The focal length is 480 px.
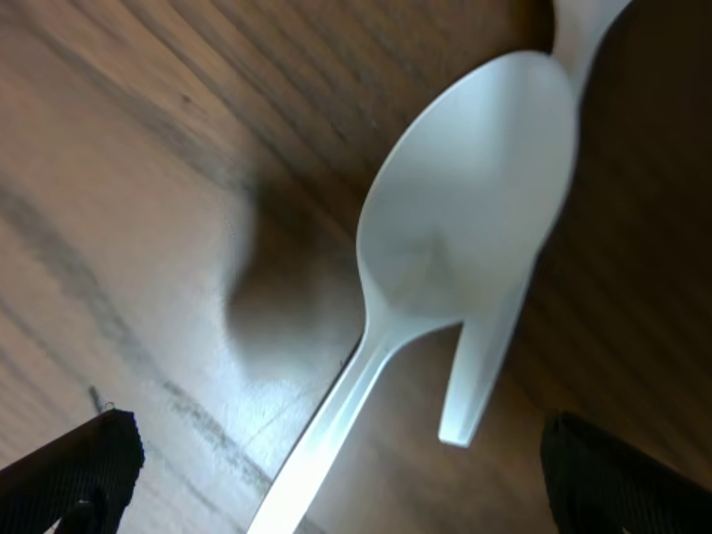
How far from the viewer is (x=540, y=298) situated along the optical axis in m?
0.117

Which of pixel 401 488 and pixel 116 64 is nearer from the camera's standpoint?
pixel 116 64

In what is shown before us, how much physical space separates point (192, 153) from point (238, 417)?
0.234ft

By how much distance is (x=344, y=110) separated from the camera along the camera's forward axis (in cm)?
11.0

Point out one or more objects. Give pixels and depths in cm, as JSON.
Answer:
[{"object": "white spoon", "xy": [472, 178], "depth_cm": 10.6}]

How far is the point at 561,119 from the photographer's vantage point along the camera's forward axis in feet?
0.319

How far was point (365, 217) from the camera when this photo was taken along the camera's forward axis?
0.356 feet

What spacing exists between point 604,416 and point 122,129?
0.139 m

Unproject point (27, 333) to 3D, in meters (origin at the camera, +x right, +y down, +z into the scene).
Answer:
(-0.093, 0.019, 0.131)

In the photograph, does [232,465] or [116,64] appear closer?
[116,64]

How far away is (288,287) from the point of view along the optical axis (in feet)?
0.398

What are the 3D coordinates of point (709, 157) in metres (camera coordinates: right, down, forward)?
(0.077, -0.024, 0.107)

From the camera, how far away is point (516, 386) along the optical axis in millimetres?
123

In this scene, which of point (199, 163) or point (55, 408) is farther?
point (55, 408)

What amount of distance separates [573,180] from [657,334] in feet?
0.141

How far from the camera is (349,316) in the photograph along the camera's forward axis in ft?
0.400

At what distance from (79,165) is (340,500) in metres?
0.114

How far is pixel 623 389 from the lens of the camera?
0.121 meters
